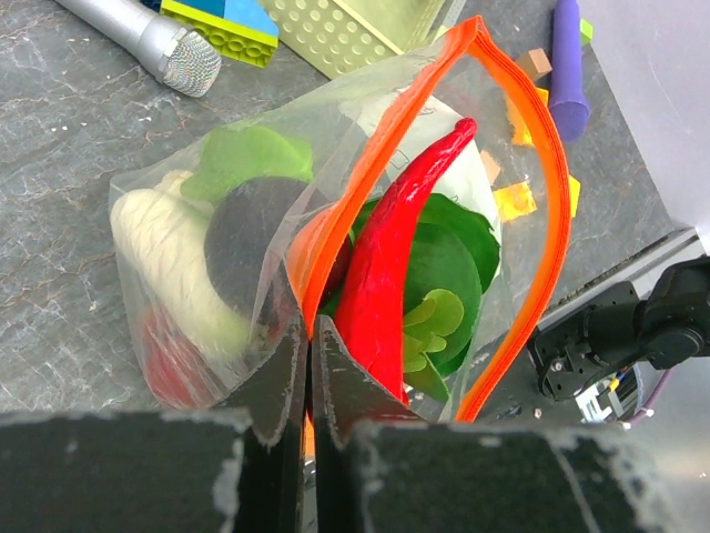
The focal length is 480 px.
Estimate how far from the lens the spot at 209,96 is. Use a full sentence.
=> Relative to the camera, the spot at 209,96 sits at a depth of 39.2 cm.
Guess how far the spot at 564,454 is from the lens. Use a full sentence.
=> From the lens, the spot at 564,454 is about 3.3 cm away.
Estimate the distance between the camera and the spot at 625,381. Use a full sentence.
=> The depth of the spot at 625,381 is 57.0 cm.
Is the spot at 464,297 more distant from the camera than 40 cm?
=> No
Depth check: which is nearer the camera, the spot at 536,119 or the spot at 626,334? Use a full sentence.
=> Measured from the camera, the closer of the spot at 536,119 and the spot at 626,334 is the spot at 536,119.
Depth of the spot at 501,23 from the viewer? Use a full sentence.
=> The spot at 501,23 lies at roughly 61.6 cm from the camera.
